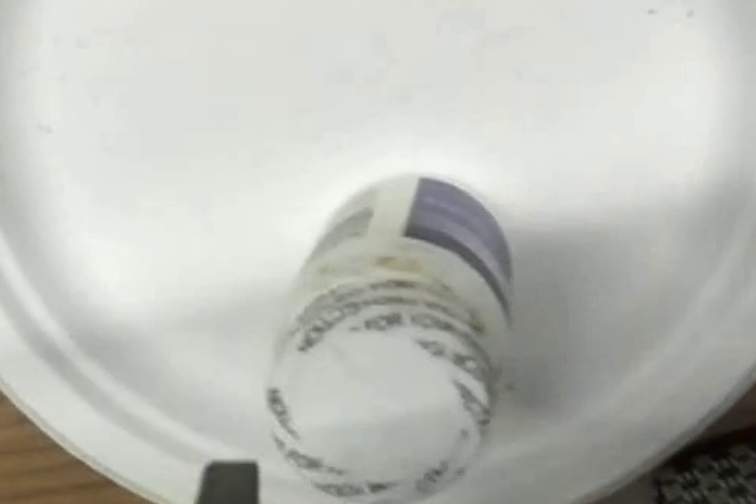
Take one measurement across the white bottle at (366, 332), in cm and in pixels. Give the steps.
True size ≈ 3.7 cm
Opposite edges: (289, 314), (498, 364)
Size in pixels = sqrt((498 - 289)^2 + (364 - 314)^2) = 215 px
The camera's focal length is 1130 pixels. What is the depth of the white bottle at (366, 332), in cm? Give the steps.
Distance = focal length * true size / size in pixels = 1130 * 3.7 / 215 = 19.4 cm
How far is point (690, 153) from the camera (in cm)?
25.2
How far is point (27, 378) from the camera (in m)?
0.276
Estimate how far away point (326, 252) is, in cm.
21.7
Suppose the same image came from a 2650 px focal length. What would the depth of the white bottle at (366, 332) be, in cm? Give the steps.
Distance = focal length * true size / size in pixels = 2650 * 3.7 / 215 = 45.6 cm
